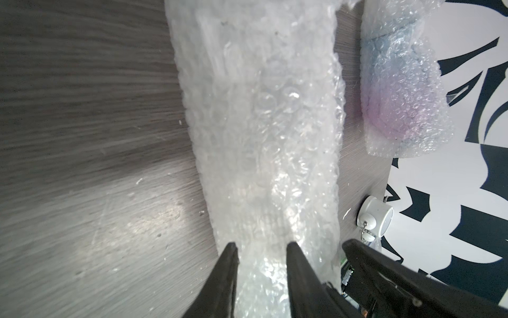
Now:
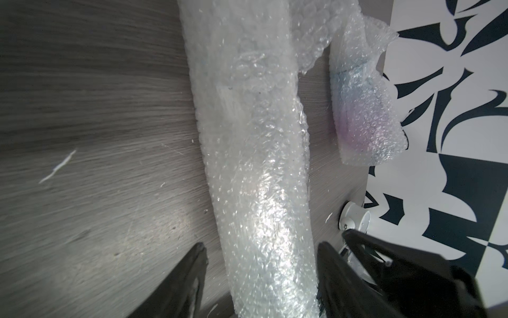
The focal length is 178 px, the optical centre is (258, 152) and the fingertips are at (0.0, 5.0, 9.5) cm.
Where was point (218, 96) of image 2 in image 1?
[203, 41]
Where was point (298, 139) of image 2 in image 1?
[333, 119]
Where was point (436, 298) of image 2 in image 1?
out of view
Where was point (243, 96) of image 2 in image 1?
[246, 39]
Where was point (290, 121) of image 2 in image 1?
[324, 89]
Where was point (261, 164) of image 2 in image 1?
[275, 158]
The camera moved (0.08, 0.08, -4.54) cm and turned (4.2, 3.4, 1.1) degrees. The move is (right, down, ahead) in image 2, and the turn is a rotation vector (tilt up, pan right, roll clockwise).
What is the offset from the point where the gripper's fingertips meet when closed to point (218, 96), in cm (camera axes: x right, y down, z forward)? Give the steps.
In image 1: (203, 41)
Lens distortion: small
Corrected for the turn = (203, 41) rotated by (-4.2, -3.4, -1.1) degrees = (192, 57)
Parallax in y = 57 - 96 = -39 px
Pixels from centre = 57 - 152 = -95 px
Depth = (focal length × move down - pixels from centre × move ahead) / parallax = (178 × 0.08 - (-95) × (-4.54)) / (-39) = (14.24 - 431.3) / (-39) = -417.06 / (-39) = 10.7 cm
Right of the camera ≈ -2.4 cm
Down from the camera ≈ -3.2 cm
Offset = (right, down, depth) - fingertips = (-2.4, -3.2, 10.7) - (0.0, 5.0, 9.5) = (-2.4, -8.2, 1.2) cm
Between the fingers? no
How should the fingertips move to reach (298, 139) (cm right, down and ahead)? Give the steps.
In image 1: (333, 119)
Lens distortion: small
Corrected for the turn = (333, 119) rotated by (-4.2, -3.4, -1.1) degrees = (320, 132)
Parallax in x = 320 - 298 = 22 px
Pixels from centre = 320 - 258 = 62 px
Depth = (focal length × move right - pixels from centre × move ahead) / parallax = (178 × 0.08 - 62 × (-4.54)) / 22 = (14.24 - (-281.48)) / 22 = 295.72 / 22 = 13.4 cm
Right of the camera = (x - centre x) × depth / focal length = (298 - 258) × 13.4 / 178 = 3.0 cm
Down from the camera = (y - centre y) × depth / focal length = (139 - 152) × 13.4 / 178 = -1.0 cm
Offset = (right, down, depth) - fingertips = (3.0, -1.0, 13.4) - (0.0, 5.0, 9.5) = (3.0, -6.0, 3.9) cm
Between the fingers? no
